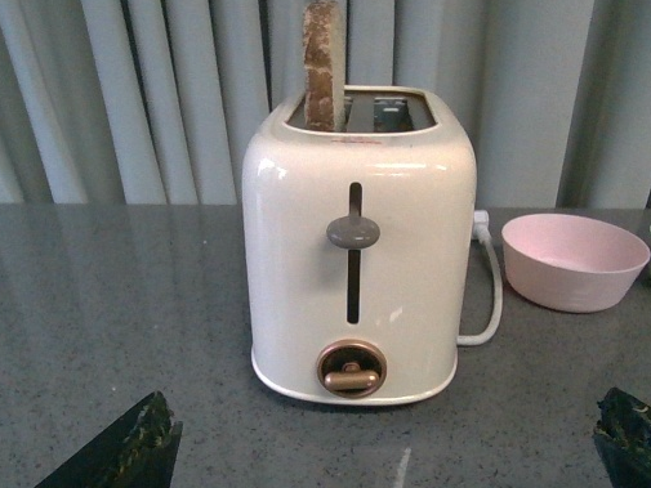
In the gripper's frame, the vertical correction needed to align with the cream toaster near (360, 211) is 2 cm down.
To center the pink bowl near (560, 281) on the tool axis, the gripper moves 17 cm right and 12 cm down.
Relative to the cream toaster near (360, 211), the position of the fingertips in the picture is lower.
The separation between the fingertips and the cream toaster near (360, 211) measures 15 cm.
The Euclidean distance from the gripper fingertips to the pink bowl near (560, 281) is 34 cm.
